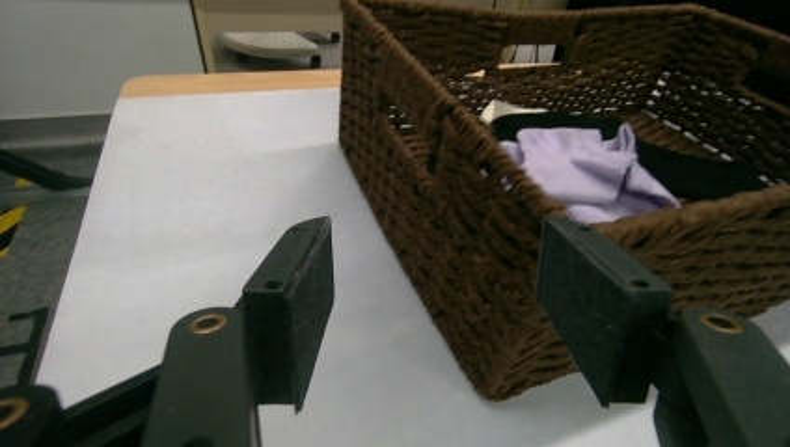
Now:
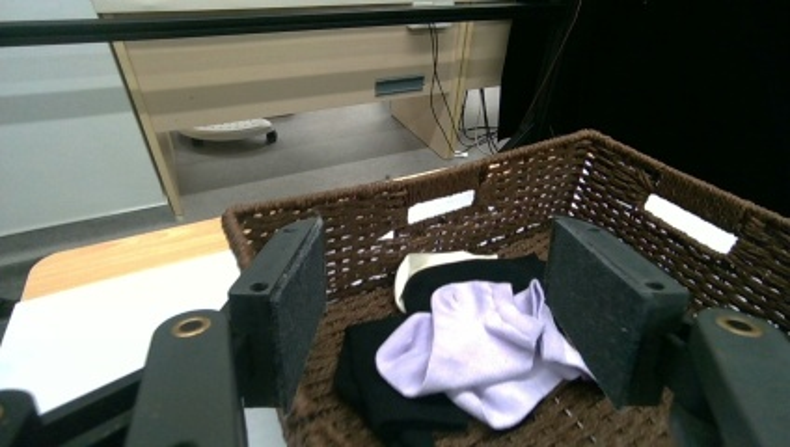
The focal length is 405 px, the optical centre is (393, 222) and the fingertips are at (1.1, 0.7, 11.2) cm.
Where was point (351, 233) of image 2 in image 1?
[446, 60]
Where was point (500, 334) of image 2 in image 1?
[587, 165]
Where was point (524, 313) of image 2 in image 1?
[612, 150]
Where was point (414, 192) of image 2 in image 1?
[514, 27]
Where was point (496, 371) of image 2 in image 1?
[583, 193]
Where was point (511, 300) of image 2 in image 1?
[598, 143]
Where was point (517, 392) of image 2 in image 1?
[600, 214]
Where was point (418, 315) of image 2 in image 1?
[506, 143]
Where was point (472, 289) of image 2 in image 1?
[557, 134]
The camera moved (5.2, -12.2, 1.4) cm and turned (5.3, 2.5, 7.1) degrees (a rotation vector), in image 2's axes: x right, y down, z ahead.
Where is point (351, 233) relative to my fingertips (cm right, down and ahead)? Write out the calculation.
Same point in image 1: (446, 60)
Lens distortion: small
Without the rotation = (446, 60) rotated by (-5.3, -2.5, -7.1) degrees = (409, 98)
Shift in y = 98 - 233 = -135 px
Pixels from centre = 98 - 222 = -124 px
Depth = (focal length * move down - pixels from centre * move ahead) / shift = (405 * (-12.2) - (-124) * 1.4) / (-135) = (-4941 - (-173.6)) / (-135) = -4767.4 / (-135) = 35.3 cm
Right of the camera = (x - centre x) * depth / focal length = (351 - 393) * 35.3 / 405 = -3.7 cm
Down from the camera = (y - centre y) * depth / focal length = (233 - 222) * 35.3 / 405 = 1.0 cm
Offset = (right, down, depth) - fingertips = (-3.7, 1.0, 35.3) - (1.1, 0.7, 11.2) = (-4.8, 0.3, 24.1) cm
Is that point where the fingertips would close? no
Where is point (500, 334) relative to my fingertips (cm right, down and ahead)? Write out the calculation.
Same point in image 1: (587, 165)
Lens distortion: small
Without the rotation = (587, 165) rotated by (-5.3, -2.5, -7.1) degrees = (558, 182)
Shift in y = 182 - 334 = -152 px
Pixels from centre = 182 - 222 = -40 px
Depth = (focal length * move down - pixels from centre * move ahead) / shift = (405 * (-12.2) - (-40) * 1.4) / (-152) = (-4941 - (-56)) / (-152) = -4885 / (-152) = 32.1 cm
Right of the camera = (x - centre x) * depth / focal length = (500 - 393) * 32.1 / 405 = 8.5 cm
Down from the camera = (y - centre y) * depth / focal length = (334 - 222) * 32.1 / 405 = 8.9 cm
Offset = (right, down, depth) - fingertips = (8.5, 8.9, 32.1) - (1.1, 0.7, 11.2) = (7.4, 8.2, 20.9) cm
Is that point where the fingertips would close? no
